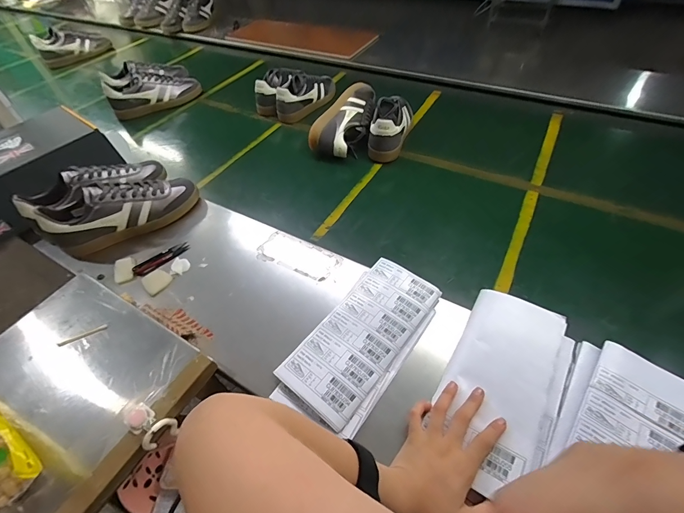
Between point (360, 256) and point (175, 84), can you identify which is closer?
point (360, 256)

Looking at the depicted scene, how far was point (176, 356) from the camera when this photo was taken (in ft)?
1.568

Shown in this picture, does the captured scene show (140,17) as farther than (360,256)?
Yes

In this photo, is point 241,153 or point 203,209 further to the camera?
point 241,153

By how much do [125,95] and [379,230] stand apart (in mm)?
913

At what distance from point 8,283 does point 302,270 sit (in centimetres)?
177.0

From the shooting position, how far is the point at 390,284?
535 millimetres

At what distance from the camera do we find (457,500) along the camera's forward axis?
340 millimetres

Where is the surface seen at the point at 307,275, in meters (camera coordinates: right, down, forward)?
(-0.061, 0.034, 0.585)

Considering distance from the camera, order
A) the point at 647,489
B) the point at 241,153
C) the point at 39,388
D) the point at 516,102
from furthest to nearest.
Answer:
1. the point at 516,102
2. the point at 241,153
3. the point at 39,388
4. the point at 647,489

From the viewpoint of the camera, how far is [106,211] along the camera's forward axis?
62.5 cm

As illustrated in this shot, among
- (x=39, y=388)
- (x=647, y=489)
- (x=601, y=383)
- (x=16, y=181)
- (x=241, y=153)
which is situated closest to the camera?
(x=647, y=489)

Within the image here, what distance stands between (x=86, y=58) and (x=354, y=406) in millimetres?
1790

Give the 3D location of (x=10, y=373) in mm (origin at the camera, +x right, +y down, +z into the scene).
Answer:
(-475, 168, 478)

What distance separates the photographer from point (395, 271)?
55.0cm

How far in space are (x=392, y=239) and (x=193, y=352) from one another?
1.285 feet

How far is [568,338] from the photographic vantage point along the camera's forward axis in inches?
18.36

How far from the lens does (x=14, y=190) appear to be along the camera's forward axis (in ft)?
2.241

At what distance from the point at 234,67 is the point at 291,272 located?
127.0 centimetres

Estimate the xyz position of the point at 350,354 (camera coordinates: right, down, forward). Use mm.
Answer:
(11, 137, 466)

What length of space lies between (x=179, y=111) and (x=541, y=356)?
1188mm

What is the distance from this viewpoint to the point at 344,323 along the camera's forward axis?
19.67 inches

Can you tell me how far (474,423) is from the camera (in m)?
0.401
